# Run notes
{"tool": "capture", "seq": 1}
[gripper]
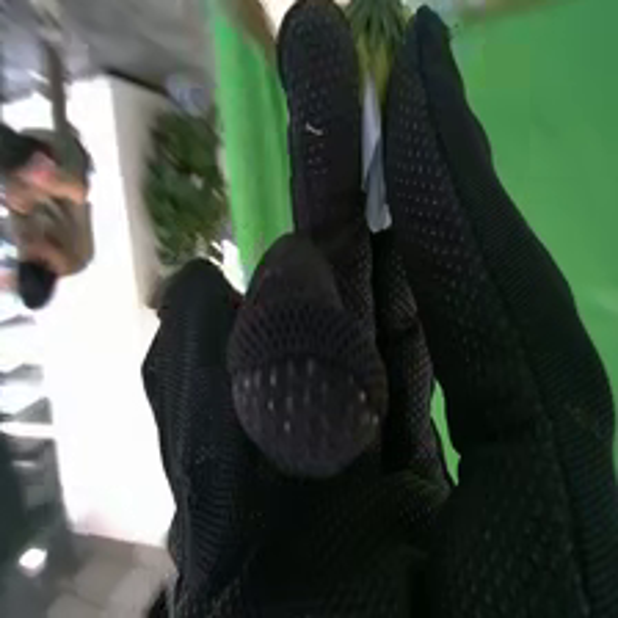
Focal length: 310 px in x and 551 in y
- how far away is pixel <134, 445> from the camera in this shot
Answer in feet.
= 8.8
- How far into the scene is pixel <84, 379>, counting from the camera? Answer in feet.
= 8.8
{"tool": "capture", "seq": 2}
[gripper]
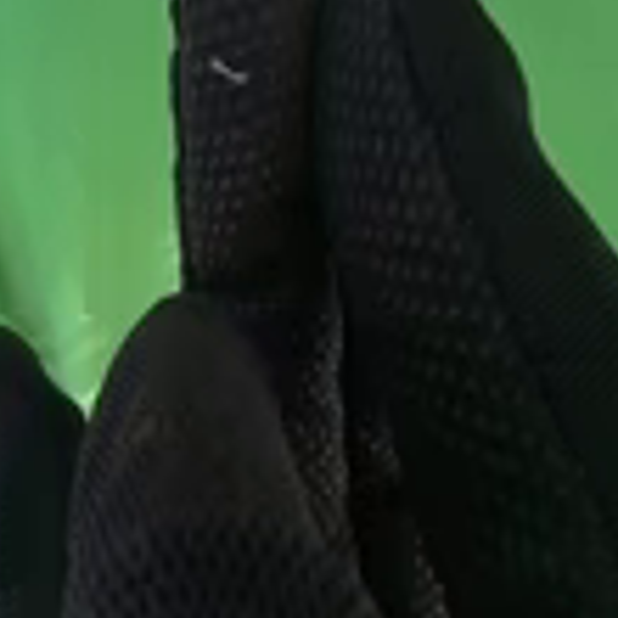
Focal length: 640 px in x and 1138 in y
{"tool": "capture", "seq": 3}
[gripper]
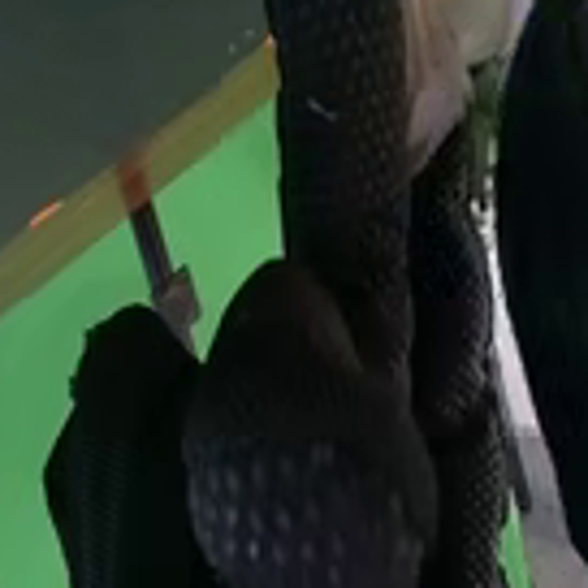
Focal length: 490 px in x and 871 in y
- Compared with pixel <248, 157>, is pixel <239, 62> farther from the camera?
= no
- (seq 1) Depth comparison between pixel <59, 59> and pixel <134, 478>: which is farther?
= pixel <134, 478>
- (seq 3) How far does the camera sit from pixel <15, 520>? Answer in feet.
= 3.7
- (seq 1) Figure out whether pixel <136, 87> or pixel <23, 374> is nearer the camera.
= pixel <136, 87>
